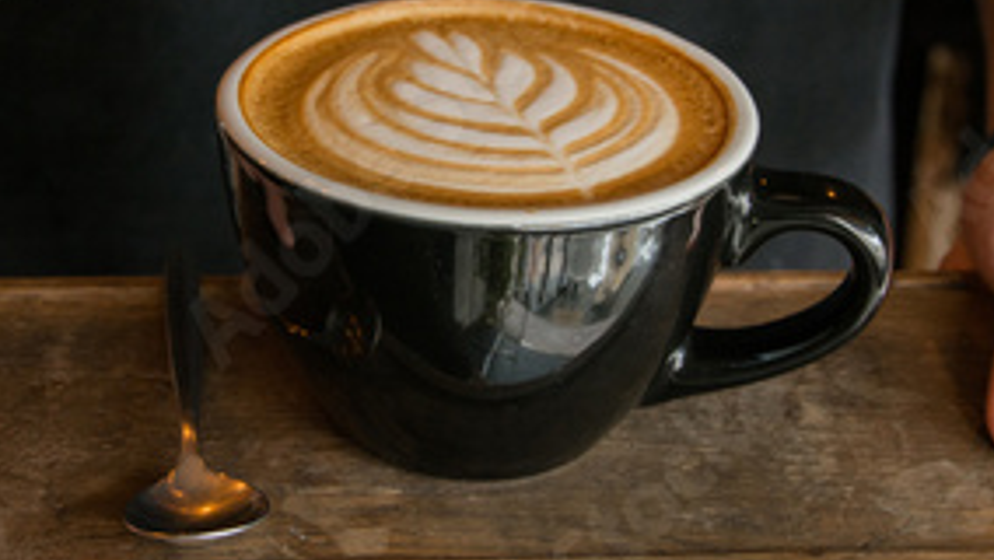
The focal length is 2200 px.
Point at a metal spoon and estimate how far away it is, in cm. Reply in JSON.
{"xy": [190, 477], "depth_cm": 48.5}
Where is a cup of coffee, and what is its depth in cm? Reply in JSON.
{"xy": [512, 222], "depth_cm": 44.1}
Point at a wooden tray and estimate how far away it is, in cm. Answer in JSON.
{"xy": [467, 558], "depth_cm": 47.0}
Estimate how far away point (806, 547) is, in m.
0.476
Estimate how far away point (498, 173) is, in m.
0.464
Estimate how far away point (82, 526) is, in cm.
47.8
